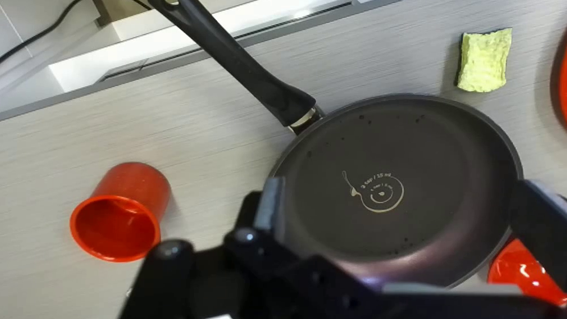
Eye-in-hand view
I need the yellow-green sponge at the black pan at (399, 167). Do I move it left or right in the picture?
left
Which direction in the image, down or up, should the yellow-green sponge be moved toward the black pan at (399, 167)?
down
Does the width of the yellow-green sponge exceed 100 mm?
No
